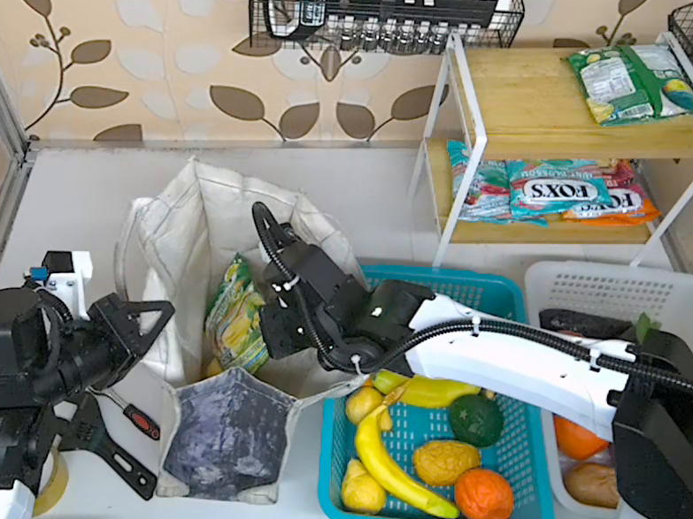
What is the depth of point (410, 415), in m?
0.901
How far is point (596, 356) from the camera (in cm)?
48.2
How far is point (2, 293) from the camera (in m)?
0.583
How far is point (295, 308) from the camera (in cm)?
64.2
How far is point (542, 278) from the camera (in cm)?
92.9
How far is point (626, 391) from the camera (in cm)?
48.0
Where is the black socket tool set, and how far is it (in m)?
(391, 11), 0.851 m
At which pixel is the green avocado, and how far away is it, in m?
(476, 419), 0.831 m
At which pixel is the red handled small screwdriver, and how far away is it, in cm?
(133, 414), 89.0 cm
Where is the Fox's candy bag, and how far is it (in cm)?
(548, 192), 88.2 cm
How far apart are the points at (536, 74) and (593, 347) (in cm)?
45.9
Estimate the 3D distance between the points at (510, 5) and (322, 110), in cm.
43.5
